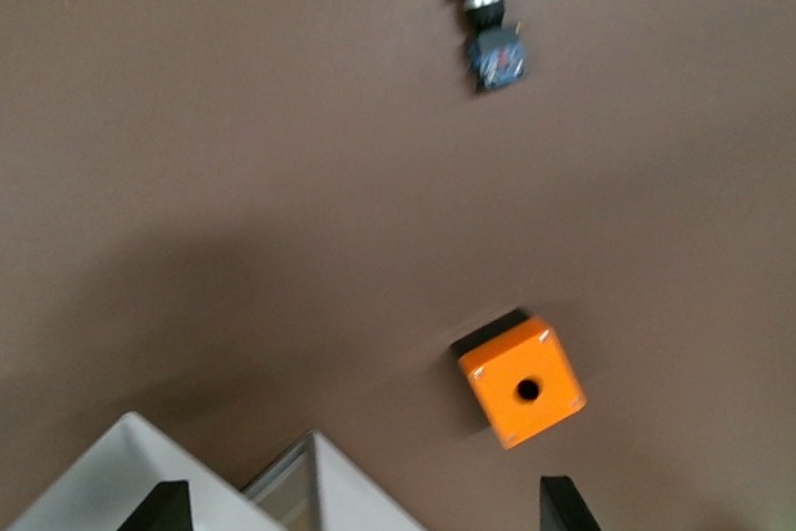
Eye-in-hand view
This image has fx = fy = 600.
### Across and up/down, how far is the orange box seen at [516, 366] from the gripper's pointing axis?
right: 100 millimeters / down: 48 millimeters

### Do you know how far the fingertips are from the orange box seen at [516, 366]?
317 millimeters

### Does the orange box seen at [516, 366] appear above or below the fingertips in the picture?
above

